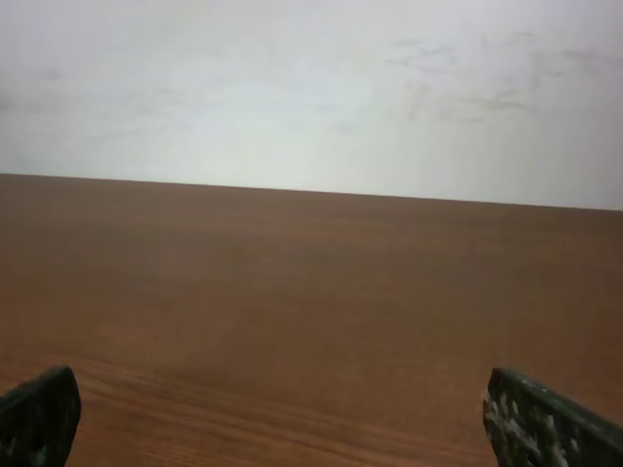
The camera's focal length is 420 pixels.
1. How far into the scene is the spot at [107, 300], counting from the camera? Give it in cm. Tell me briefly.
Depth: 41.0cm.
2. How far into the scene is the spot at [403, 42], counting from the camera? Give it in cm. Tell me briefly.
Depth: 53.1cm.
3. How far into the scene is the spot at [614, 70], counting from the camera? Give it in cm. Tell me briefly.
Depth: 50.8cm.
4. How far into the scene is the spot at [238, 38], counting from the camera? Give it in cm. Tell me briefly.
Depth: 56.1cm.
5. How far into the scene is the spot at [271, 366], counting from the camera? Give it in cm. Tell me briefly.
Depth: 33.6cm.
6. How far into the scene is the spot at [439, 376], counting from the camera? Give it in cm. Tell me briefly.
Depth: 32.9cm.
